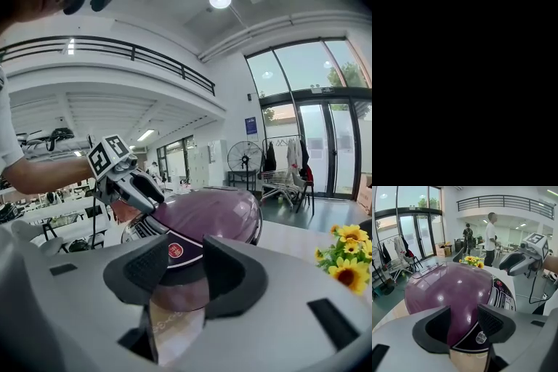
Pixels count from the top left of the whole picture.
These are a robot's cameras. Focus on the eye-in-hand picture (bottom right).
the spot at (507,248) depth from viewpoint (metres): 3.56
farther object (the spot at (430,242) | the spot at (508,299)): spot at (430,242)
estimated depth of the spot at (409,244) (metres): 2.09
